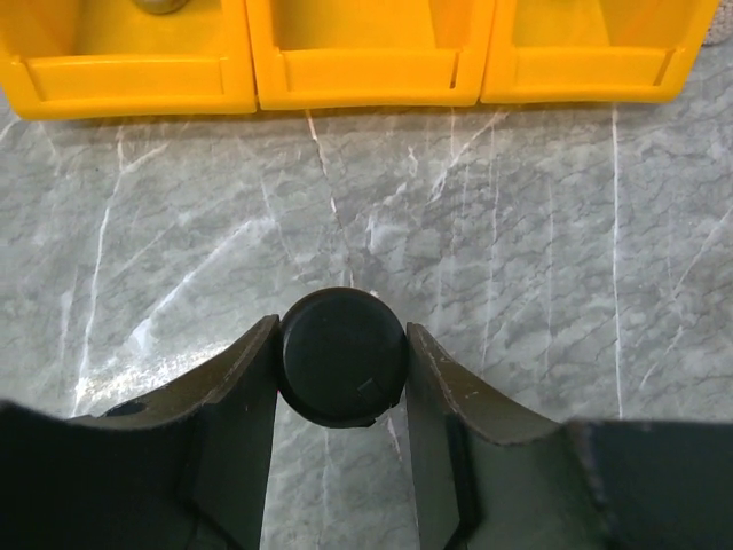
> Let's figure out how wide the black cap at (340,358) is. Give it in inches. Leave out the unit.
1.4
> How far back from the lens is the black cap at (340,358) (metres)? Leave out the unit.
0.127
